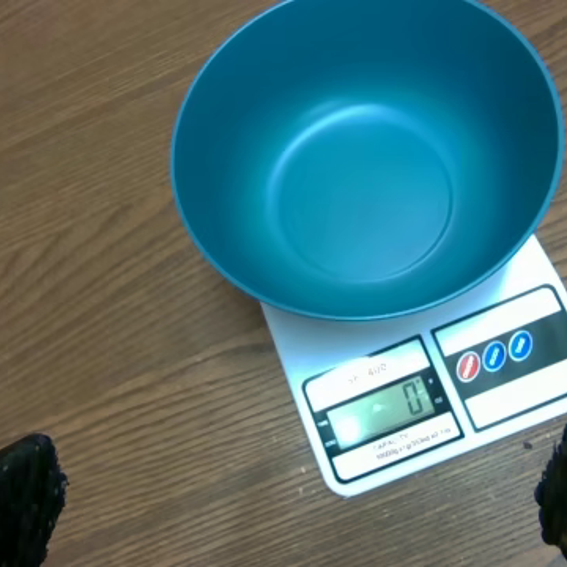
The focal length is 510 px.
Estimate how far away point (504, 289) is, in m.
0.270
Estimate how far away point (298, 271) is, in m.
0.271
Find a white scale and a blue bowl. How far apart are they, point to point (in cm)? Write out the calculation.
White scale: pixel (421, 385), depth: about 26.4 cm
Blue bowl: pixel (370, 131), depth: about 29.1 cm
Difference across the image: about 14.1 cm
Depth difference = 29.1 - 26.4 = 2.7 cm
Distance = sqrt(difference across the image^2 + depth difference^2) = sqrt(14.1^2 + 2.7^2) = 14.4 cm
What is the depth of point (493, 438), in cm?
25.6
